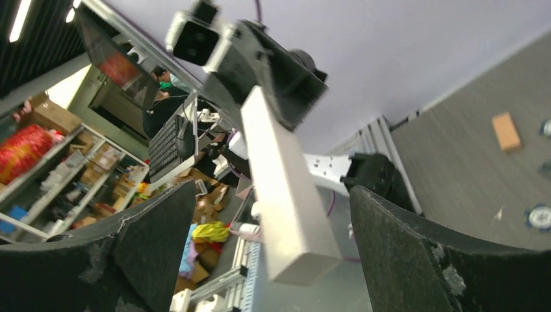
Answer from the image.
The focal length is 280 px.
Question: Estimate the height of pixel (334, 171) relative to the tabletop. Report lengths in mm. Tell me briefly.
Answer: Its height is 160 mm.

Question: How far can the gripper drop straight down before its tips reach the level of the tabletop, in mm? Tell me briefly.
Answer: I'd estimate 386 mm.

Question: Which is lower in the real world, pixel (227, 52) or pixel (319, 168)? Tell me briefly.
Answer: Pixel (319, 168) is lower.

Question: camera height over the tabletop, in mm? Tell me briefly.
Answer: The camera is at 453 mm.

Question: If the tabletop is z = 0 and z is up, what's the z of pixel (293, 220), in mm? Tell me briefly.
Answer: It's 377 mm up.

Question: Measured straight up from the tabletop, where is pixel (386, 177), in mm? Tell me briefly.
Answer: It's 114 mm up.

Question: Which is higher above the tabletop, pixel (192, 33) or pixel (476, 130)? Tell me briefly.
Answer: It's pixel (192, 33).

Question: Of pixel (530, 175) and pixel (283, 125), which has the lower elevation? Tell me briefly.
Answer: It's pixel (530, 175).

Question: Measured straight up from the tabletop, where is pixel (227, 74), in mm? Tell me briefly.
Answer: It's 425 mm up.

